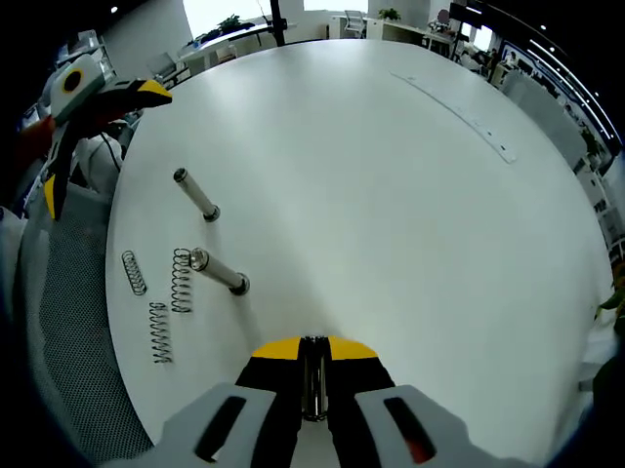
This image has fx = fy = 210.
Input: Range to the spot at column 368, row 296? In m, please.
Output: 0.14 m
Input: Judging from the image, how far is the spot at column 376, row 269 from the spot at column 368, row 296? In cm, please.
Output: 2 cm
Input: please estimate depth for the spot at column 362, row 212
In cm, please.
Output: 17 cm
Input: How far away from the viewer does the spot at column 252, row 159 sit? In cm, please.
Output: 20 cm
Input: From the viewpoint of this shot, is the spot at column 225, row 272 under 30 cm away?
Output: Yes
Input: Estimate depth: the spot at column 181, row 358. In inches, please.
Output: 5 in
